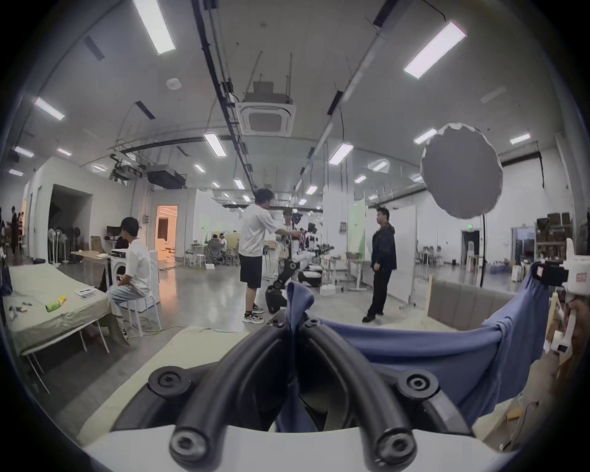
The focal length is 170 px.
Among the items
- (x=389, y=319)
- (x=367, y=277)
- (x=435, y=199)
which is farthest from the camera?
(x=367, y=277)

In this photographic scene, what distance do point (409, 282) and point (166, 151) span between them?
9.449 meters

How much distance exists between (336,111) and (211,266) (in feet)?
19.925

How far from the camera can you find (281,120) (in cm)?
279.4

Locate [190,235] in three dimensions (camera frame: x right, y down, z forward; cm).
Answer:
(-423.0, -5.1, 628.0)

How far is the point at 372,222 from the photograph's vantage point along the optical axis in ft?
13.318

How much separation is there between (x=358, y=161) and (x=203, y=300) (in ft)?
26.181

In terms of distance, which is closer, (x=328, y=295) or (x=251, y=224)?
(x=251, y=224)

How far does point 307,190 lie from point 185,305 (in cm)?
684.1

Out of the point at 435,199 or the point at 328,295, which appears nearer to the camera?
the point at 435,199

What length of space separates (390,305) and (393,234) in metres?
1.410

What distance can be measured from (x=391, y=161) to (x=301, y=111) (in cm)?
534.7

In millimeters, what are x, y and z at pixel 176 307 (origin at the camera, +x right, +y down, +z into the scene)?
(-1853, 1109, 2188)

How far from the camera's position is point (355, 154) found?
23.414 feet

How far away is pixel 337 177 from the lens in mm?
6566

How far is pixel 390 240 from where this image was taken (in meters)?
2.268

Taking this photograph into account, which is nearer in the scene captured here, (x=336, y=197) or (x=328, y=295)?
(x=328, y=295)

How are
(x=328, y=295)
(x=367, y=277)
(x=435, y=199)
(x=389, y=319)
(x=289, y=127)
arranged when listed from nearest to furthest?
1. (x=435, y=199)
2. (x=389, y=319)
3. (x=289, y=127)
4. (x=328, y=295)
5. (x=367, y=277)

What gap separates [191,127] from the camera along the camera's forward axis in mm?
4995

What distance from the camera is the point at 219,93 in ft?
7.380

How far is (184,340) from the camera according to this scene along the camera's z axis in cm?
81.6

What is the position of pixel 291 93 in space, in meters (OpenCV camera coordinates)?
(-0.105, -4.202, 3.985)

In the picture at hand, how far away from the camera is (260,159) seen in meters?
7.888
